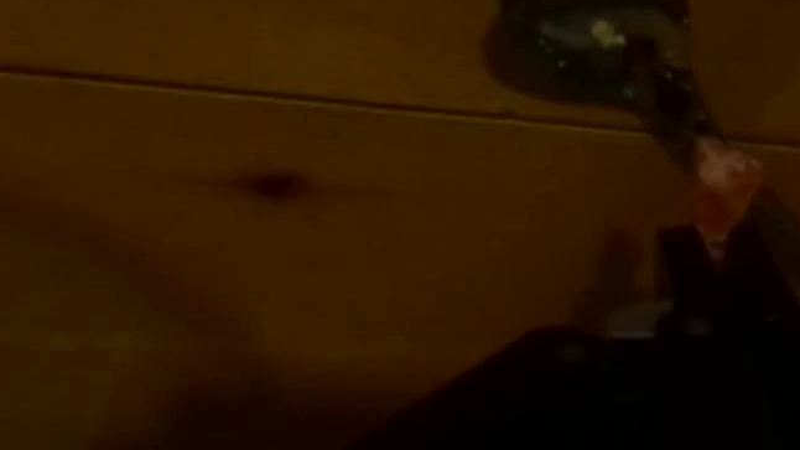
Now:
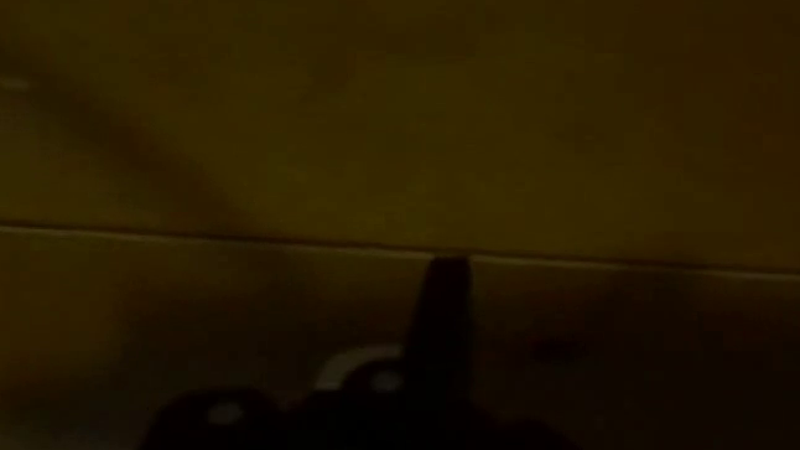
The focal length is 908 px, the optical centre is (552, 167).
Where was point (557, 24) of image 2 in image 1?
out of view
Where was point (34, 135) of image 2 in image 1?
out of view
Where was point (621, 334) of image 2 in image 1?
[332, 171]
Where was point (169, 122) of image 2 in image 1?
out of view
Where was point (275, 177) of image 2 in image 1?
[4, 11]
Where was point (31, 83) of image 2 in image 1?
out of view
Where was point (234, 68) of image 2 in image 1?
out of view
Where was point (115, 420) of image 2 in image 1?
out of view
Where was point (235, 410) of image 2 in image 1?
on the gripper
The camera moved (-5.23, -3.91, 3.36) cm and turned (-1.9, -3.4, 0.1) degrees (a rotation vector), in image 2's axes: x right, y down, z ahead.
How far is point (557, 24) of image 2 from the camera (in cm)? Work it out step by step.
Match in image 1: out of view, so can't triangulate
Depth ≈ 14.1 cm
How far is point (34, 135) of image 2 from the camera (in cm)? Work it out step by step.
Match in image 1: out of view, so can't triangulate
Depth ≈ 14.7 cm
